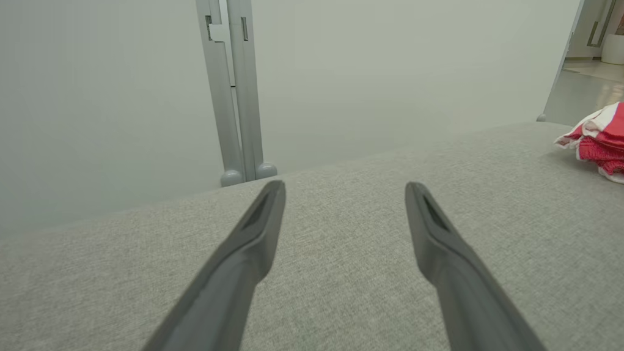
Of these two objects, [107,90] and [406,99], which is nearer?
[107,90]

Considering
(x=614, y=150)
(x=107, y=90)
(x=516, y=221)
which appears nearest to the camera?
(x=516, y=221)

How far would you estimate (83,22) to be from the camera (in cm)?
39.8

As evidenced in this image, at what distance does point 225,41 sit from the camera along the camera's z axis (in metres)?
0.481

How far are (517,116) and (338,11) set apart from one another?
718 mm

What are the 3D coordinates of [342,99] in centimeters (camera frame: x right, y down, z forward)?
(6.4, -15.8, 61.6)

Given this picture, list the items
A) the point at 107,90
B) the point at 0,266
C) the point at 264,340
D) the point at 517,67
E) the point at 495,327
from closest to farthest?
the point at 495,327
the point at 264,340
the point at 0,266
the point at 107,90
the point at 517,67

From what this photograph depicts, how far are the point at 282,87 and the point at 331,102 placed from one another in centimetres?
10.9

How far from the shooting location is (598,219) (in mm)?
219

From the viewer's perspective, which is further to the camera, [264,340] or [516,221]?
[516,221]

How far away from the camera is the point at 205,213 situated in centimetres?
23.2

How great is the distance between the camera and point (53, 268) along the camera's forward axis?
0.183m

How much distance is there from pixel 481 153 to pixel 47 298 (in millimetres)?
393

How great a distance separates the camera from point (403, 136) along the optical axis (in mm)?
736

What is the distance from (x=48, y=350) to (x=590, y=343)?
0.253m

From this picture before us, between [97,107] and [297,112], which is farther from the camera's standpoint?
[297,112]

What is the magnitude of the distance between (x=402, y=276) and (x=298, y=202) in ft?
0.340

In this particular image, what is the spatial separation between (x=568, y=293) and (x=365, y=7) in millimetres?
552

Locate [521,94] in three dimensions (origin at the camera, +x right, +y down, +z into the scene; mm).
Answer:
(632, -246, 848)

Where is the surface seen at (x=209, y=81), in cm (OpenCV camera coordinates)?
(-16.6, -15.4, 49.7)

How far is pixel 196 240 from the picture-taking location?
20.3 centimetres

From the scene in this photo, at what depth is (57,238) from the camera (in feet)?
0.687

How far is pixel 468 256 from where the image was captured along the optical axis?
0.071 metres
